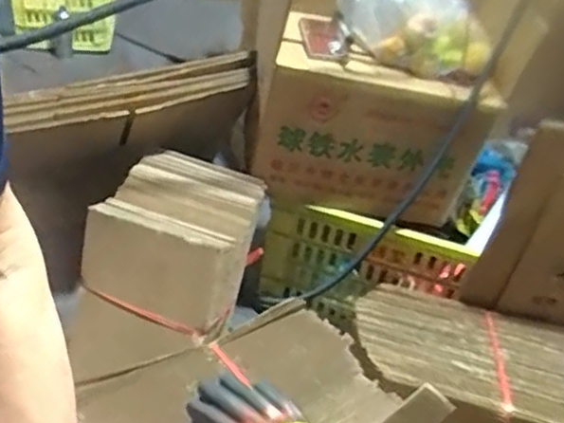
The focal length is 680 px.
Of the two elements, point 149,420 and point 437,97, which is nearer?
point 149,420

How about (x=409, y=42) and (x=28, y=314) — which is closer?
(x=28, y=314)

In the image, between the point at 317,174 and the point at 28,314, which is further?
the point at 317,174

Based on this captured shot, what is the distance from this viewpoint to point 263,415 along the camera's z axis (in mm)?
691

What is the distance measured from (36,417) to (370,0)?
109.8 cm

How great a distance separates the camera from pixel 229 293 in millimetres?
1188

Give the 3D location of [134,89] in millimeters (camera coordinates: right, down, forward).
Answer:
(-278, -224, 1276)

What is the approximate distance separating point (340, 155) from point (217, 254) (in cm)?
31.1

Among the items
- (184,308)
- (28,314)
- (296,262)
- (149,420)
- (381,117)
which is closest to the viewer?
(28,314)

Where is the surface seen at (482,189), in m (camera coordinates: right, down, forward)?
(0.393, -0.039, 1.428)

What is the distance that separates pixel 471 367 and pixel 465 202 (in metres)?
0.417

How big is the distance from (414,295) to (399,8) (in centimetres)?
50.3

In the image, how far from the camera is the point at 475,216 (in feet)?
4.769

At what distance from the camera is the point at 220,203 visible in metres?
1.228

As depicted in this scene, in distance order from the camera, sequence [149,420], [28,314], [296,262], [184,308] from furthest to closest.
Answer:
[296,262], [184,308], [149,420], [28,314]

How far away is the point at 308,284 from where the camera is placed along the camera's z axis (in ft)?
4.780

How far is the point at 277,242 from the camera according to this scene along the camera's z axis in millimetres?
1439

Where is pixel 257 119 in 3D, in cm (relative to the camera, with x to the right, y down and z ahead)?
(-5.1, -17.0, 130.7)

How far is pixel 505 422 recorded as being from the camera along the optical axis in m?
1.068

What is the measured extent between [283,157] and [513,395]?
0.571 metres

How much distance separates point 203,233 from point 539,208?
0.570 meters

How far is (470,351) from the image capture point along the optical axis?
117.1cm

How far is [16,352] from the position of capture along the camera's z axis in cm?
35.0
